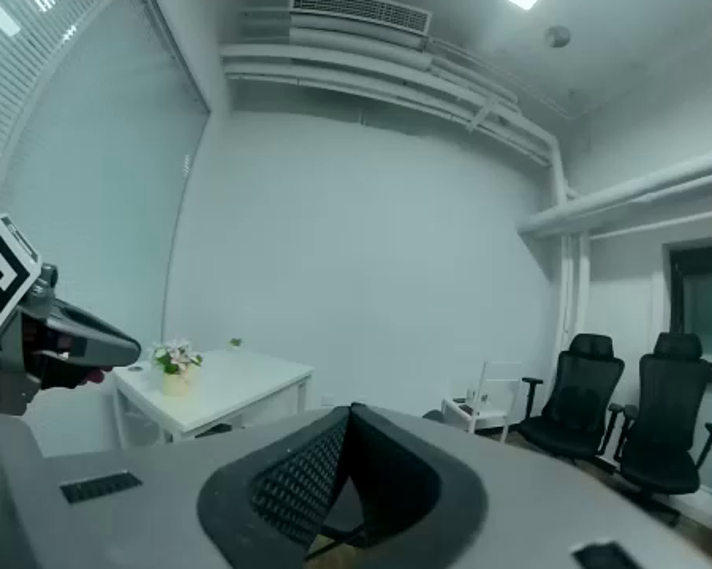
Question: I need the actual distance from point (x=507, y=147) to point (x=472, y=400), not the on-screen one. Reply in plain English.
Answer: approx 2.6 meters

Question: Need depth of point (x=329, y=117) from the camera. Reply in plain English.
Answer: Somewhere near 1.8 meters.

Question: Find the depth of point (x=486, y=301). Reply in plain English.
Answer: Maybe 2.0 meters.

Question: Does point (x=277, y=399) or point (x=507, y=147) sit farther from the camera? Reply in plain English.
Answer: I'd go with point (x=507, y=147).

Question: What is the distance between the camera and point (x=442, y=365)? Reply in plain English.
Answer: The depth is 1.9 meters.

Question: Please report the distance between the lens and point (x=361, y=312). Reply in plain English.
Answer: Looks like 1.8 meters.

Question: Point (x=442, y=365) and point (x=277, y=399): distance? Reply in plain English.
Answer: About 1.3 meters.

